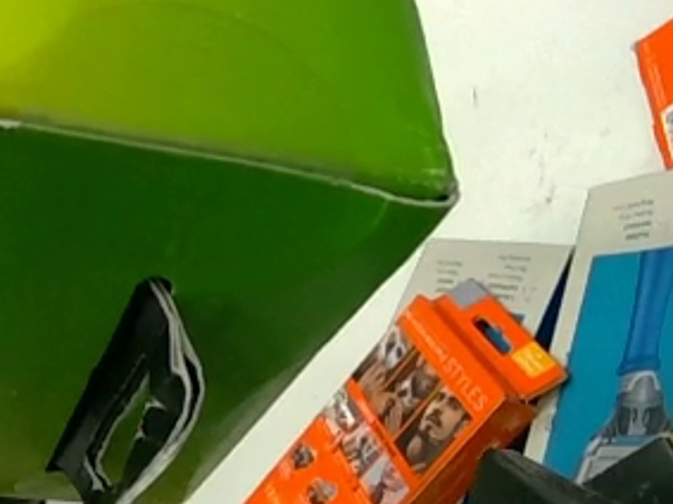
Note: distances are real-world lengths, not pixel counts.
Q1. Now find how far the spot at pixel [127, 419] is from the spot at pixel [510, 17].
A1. approximately 0.629 m

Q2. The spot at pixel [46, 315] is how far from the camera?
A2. approximately 0.099 m

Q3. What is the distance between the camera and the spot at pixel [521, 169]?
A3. approximately 0.605 m

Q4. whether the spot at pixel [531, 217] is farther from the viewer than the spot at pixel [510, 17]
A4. no

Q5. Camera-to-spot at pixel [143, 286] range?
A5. approximately 0.096 m

